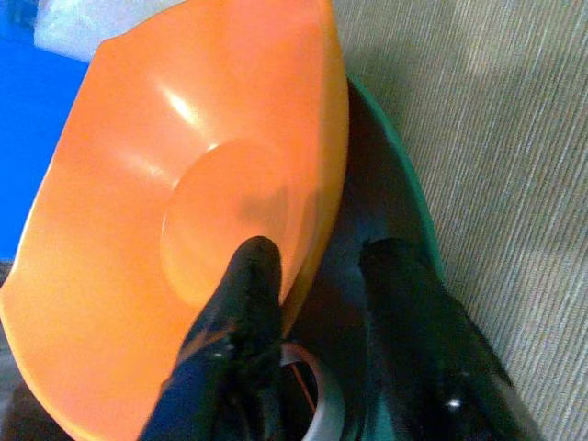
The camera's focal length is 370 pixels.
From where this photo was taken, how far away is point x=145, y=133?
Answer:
about 0.207 metres
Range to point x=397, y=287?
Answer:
about 0.077 metres
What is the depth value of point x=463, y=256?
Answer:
about 0.118 metres
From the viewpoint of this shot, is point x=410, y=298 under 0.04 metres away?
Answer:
no
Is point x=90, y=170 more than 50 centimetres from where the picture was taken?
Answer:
no
